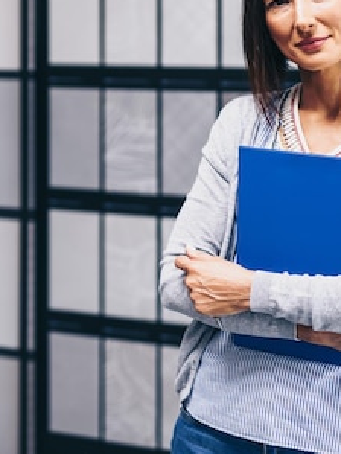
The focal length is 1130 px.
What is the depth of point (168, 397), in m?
3.125
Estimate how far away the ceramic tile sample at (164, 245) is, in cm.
310.7
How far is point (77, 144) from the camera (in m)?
3.215
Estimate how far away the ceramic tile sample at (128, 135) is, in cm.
314.3
